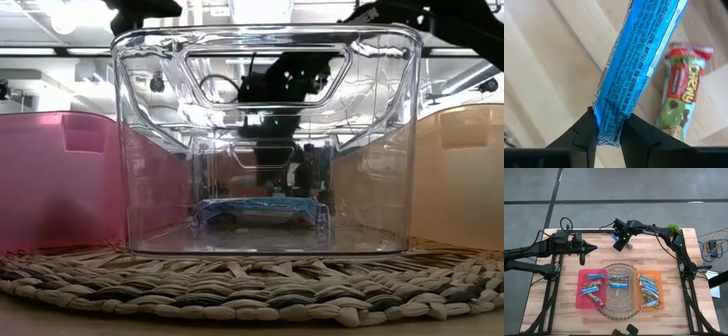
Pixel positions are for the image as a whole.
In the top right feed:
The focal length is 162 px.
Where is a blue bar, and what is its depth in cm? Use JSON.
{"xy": [641, 59], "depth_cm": 8.2}
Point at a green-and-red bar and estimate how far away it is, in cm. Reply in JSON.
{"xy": [680, 91], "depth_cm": 13.5}
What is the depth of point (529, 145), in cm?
18.5
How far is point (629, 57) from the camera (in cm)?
8.3
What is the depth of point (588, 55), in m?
0.17
